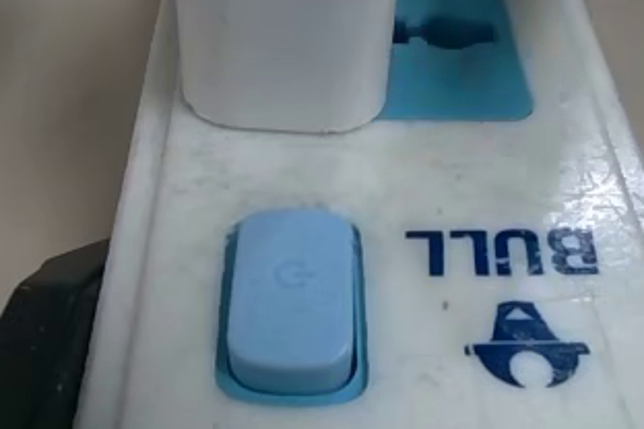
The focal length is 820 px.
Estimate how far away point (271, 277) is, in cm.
7.2
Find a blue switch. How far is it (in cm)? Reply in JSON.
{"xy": [292, 318], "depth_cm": 6.9}
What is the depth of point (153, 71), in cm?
9.6
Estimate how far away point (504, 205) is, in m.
0.08
